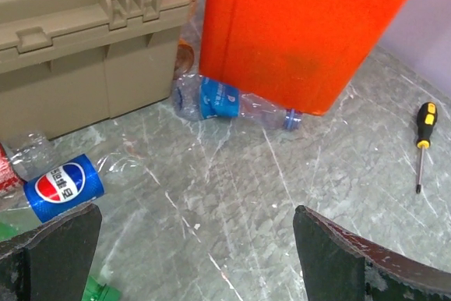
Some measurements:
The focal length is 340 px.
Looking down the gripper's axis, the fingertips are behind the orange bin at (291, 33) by 350 millimeters.
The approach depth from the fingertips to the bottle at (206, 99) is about 313 millimeters.
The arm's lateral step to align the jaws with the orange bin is 113 millimeters to the right.
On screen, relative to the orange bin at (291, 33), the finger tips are lower.
